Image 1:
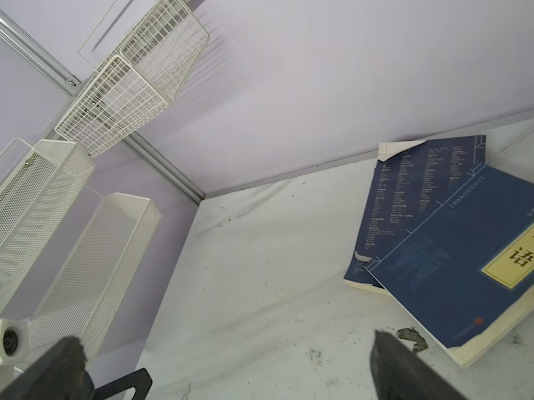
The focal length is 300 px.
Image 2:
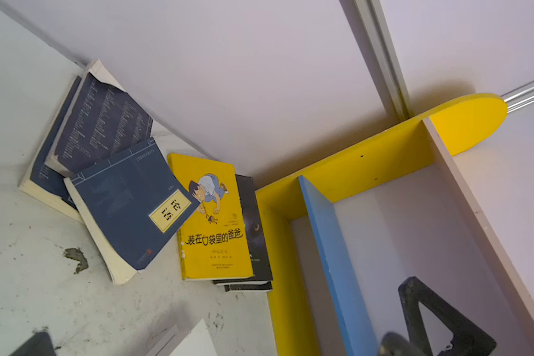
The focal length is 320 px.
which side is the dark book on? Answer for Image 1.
right
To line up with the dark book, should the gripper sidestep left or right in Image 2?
left
